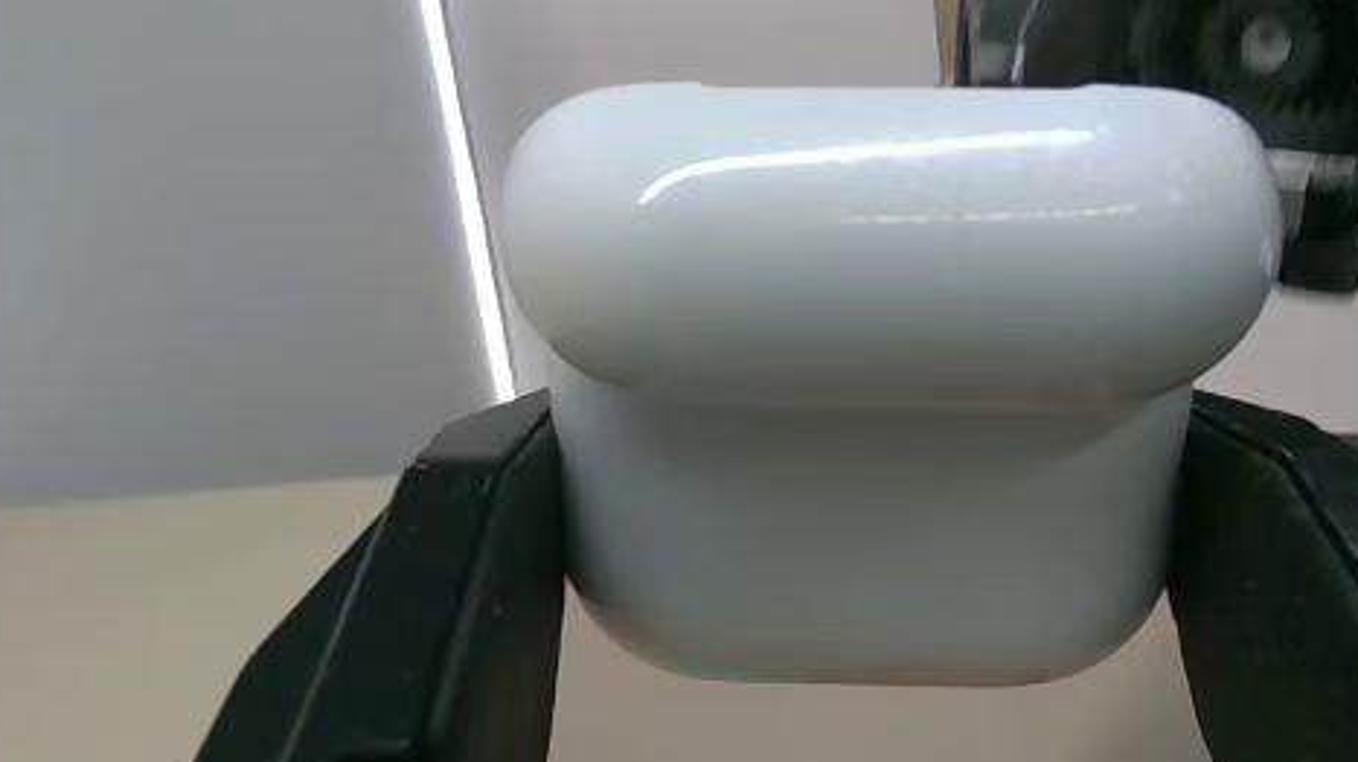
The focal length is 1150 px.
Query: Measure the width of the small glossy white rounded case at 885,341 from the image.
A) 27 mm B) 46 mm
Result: B
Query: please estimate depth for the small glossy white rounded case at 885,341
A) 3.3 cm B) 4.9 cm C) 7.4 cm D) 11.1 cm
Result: C
